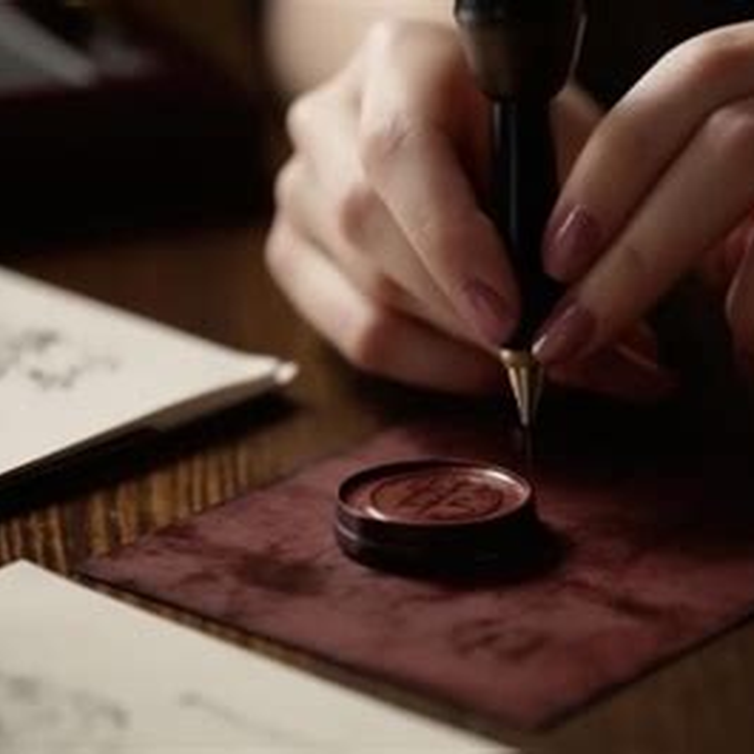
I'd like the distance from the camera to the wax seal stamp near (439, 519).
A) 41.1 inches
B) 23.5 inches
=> B)
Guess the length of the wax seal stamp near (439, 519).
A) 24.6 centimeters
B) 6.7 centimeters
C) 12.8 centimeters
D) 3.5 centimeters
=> D)
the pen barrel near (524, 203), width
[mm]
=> 12 millimeters.
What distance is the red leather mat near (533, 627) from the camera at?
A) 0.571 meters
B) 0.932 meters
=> A)
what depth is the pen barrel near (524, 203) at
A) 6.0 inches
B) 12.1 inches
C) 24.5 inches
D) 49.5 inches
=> C)
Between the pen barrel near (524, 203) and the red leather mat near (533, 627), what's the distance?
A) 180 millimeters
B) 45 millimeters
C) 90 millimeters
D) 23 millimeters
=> C)
